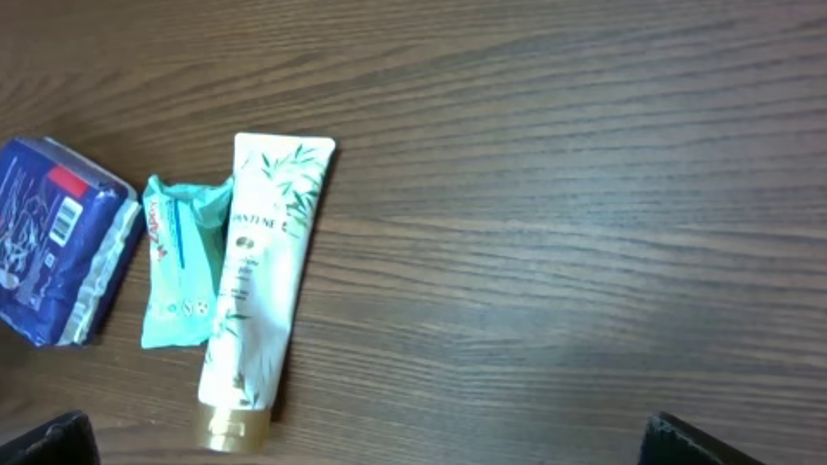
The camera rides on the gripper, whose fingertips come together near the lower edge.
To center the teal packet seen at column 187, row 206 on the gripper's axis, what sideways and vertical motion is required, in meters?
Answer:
left: 0.126 m / down: 0.072 m
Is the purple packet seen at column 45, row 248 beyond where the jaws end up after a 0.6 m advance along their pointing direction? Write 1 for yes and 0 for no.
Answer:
0
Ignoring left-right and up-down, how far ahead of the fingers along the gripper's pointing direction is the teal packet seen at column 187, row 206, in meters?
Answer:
0.294 m
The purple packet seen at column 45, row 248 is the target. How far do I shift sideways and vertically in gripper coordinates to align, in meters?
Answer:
left: 0.233 m / down: 0.103 m
